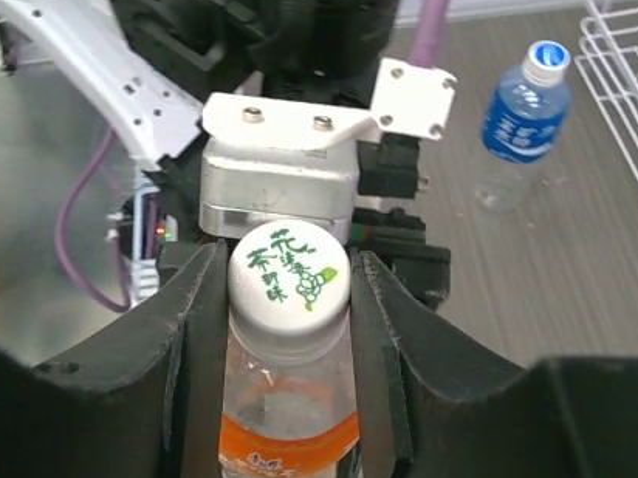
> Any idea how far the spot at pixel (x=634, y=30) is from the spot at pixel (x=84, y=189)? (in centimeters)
67.2
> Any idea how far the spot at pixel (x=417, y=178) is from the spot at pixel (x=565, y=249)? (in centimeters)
50.8
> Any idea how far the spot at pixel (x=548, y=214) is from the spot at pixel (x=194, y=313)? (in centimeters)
59.6
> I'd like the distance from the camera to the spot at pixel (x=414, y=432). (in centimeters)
7.4
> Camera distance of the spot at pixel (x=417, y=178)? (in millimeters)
162
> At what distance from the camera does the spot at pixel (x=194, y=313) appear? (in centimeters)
9.9
